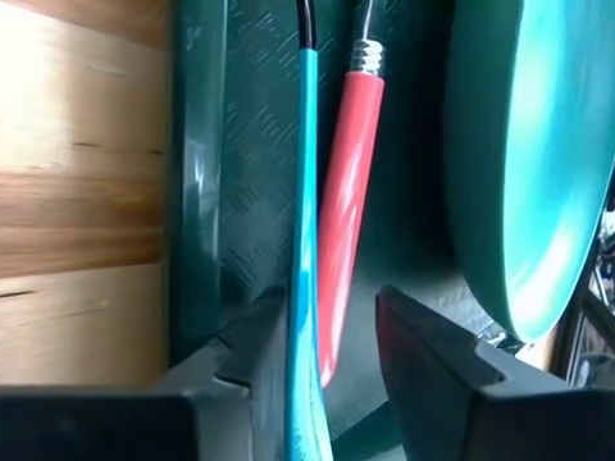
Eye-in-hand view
Align with the round teal-green plate @ (543, 167): left or right?
(A) left
(B) right

(B) right

How much more must the gripper move forward for its fingers to be level with the round teal-green plate @ (543, 167)?
(A) 0.41 meters
(B) 0.25 meters
(C) 0.16 meters

(C) 0.16 meters

